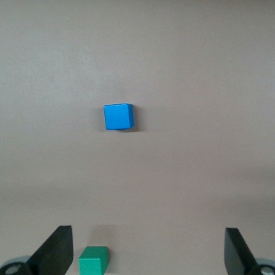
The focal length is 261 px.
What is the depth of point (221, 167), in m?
0.57
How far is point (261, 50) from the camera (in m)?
0.54
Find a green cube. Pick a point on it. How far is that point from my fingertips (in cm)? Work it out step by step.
Where the fingertips would meet: at (151, 234), depth ~ 16.4 cm
Green cube: at (93, 263), depth ~ 56.2 cm
Ahead = object depth - fingertip depth = 56.2 - 16.4 = 39.8 cm
Right of the fingertips ~ -15.1 cm
Down from the fingertips ~ 20.9 cm
Distance = sqrt(ahead**2 + right**2 + down**2) = sqrt(39.8**2 + (-15.1)**2 + 20.9**2) = 47.4 cm
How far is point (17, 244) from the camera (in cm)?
61.4
